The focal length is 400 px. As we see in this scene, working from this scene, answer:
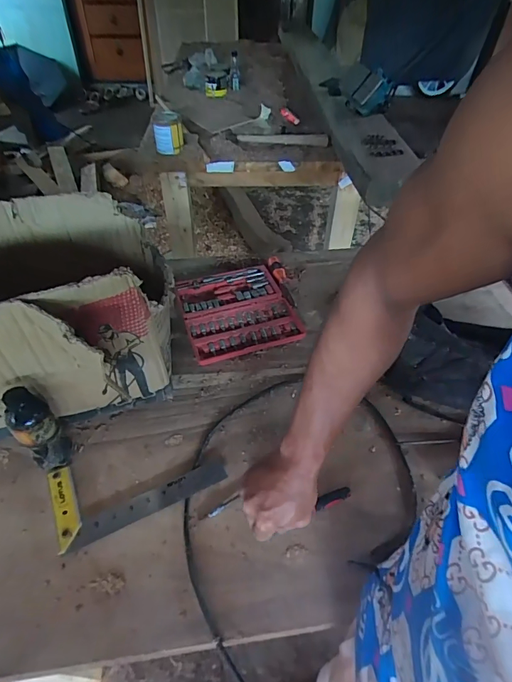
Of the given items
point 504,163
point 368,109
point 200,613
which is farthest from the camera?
point 368,109

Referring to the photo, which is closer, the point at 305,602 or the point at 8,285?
the point at 305,602

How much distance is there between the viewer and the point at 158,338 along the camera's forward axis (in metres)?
0.657

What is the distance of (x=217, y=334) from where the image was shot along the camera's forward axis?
2.749 ft

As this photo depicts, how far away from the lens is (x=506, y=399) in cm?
18.5

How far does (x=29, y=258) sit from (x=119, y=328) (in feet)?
1.161

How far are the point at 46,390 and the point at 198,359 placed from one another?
0.281m

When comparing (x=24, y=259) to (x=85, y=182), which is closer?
(x=24, y=259)

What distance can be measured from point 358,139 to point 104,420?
1197 mm

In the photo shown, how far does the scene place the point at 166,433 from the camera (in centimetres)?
68.8

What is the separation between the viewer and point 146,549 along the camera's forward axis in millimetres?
556

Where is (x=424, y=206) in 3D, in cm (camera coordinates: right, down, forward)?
(10.7, -8.5, 25.3)

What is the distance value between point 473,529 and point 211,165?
1466mm

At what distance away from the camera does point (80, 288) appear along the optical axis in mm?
512

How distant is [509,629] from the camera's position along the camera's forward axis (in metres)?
0.204

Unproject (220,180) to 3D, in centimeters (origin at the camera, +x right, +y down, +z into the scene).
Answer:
(-13.6, -61.9, 154.1)

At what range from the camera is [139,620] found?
49.8 cm

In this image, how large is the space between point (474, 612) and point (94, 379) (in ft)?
1.769

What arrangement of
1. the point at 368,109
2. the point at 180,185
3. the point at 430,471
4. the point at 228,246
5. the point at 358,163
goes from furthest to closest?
the point at 228,246 → the point at 180,185 → the point at 368,109 → the point at 358,163 → the point at 430,471

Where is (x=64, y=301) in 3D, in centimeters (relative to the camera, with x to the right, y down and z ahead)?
(-24.7, -5.1, 51.5)

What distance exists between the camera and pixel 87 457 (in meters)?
0.651
